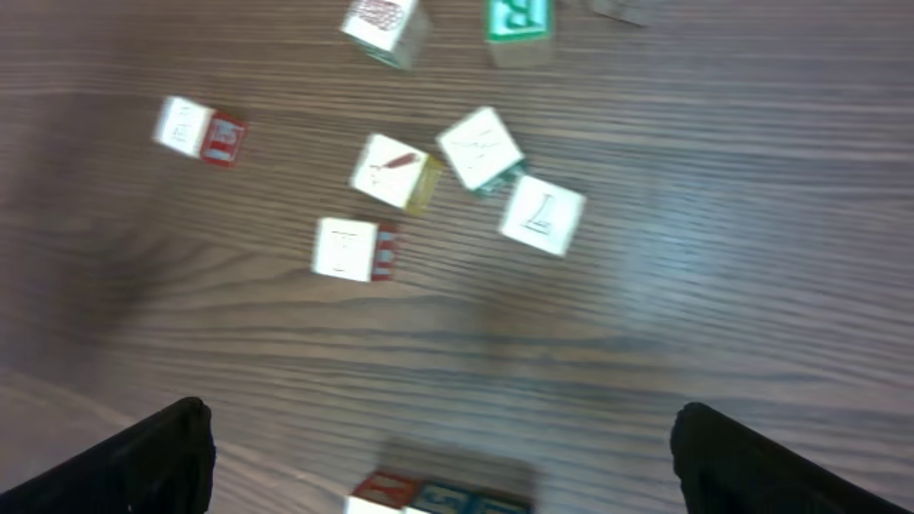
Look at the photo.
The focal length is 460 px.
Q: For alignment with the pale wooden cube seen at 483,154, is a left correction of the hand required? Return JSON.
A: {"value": false}
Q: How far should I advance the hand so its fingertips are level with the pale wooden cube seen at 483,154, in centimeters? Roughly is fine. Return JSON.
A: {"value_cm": 15}
